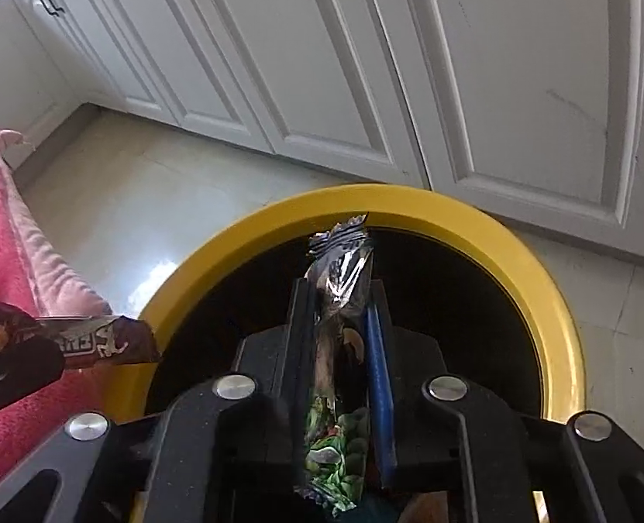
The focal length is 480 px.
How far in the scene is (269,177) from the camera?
1165 mm

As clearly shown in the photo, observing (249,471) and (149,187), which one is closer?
(249,471)

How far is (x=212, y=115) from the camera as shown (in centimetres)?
109.6

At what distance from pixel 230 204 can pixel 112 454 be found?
1126 millimetres

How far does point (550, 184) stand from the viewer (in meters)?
0.609

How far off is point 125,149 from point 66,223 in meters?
0.340

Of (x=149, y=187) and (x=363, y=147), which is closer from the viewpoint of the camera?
(x=363, y=147)

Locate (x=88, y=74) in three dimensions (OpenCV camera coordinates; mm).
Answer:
(-847, -633, 1460)

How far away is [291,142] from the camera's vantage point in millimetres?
966

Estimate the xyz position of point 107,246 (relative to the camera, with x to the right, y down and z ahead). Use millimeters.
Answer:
(-612, -24, 1265)

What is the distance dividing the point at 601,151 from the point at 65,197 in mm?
1630

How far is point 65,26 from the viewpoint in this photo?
1242 mm

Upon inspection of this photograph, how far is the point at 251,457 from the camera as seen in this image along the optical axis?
0.075 metres

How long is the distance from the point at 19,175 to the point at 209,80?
1.239 meters

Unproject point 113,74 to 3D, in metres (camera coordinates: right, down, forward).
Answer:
(-0.662, -0.559, 1.304)

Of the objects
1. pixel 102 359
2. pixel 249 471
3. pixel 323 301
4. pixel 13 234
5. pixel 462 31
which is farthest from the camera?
pixel 462 31

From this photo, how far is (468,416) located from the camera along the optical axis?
76 millimetres

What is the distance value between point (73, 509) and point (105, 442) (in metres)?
0.016

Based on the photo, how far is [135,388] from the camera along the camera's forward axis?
0.281 m

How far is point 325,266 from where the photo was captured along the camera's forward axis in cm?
13.1

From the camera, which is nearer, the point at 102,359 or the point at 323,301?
the point at 323,301

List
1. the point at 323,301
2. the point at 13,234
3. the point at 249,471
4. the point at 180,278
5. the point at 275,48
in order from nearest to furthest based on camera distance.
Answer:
the point at 249,471, the point at 323,301, the point at 180,278, the point at 13,234, the point at 275,48

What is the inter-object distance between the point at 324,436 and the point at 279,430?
0.102ft
